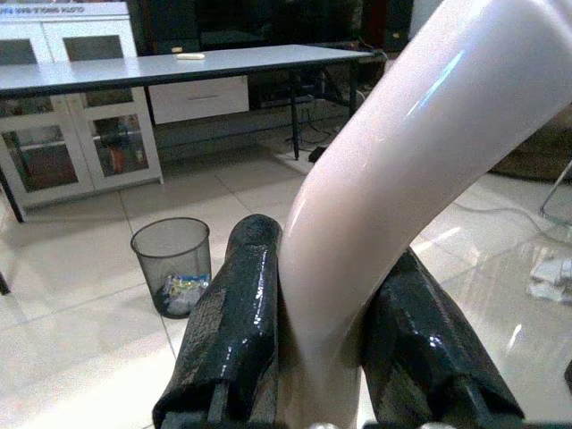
Question: By how much does the camera's distance to pixel (x=32, y=323) exceed its distance to pixel (x=342, y=285)?
A: 1.008 m
B: 2.050 m
C: 4.168 m
Answer: A

Question: What distance is there between pixel (x=32, y=323) and pixel (x=21, y=335)?
A: 0.012 m
B: 0.045 m
C: 0.024 m
Answer: B

Question: From this vantage point, how far off is pixel (x=323, y=353)?
A: 0.166 m
B: 0.106 m
C: 0.067 m
D: 0.261 m
Answer: C

Question: Is the separation between pixel (x=454, y=275) and the camera under 3 m?
A: Yes
B: No
Answer: A

Question: For the log: distance between pixel (x=323, y=353) and pixel (x=98, y=293)?
A: 1.288 m
B: 0.864 m
Answer: A

Question: Where along the depth axis is pixel (x=21, y=335), counting from the camera?
A: 0.214 m
B: 2.263 m
C: 1.031 m
D: 0.470 m
Answer: C

Question: depth from camera for pixel (x=98, y=293)
A: 0.573 m
B: 1.172 m
C: 2.398 m
Answer: B

